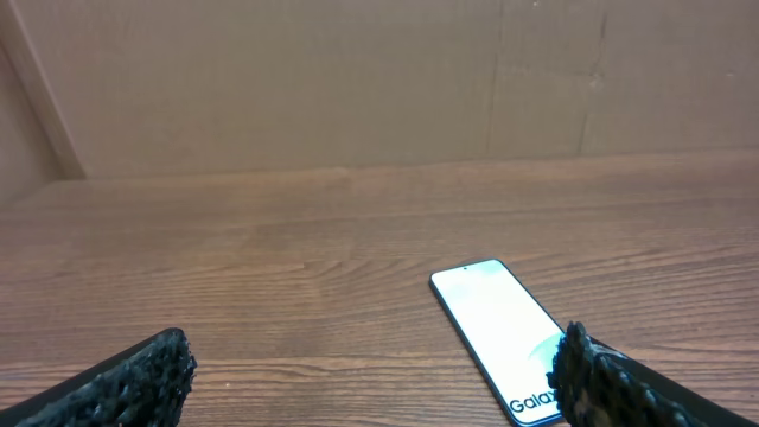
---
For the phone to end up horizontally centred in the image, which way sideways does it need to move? left
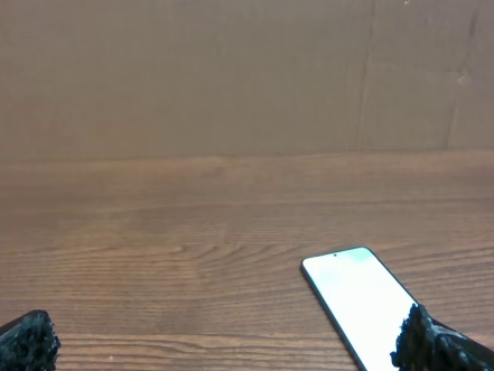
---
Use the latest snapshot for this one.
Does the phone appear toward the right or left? right
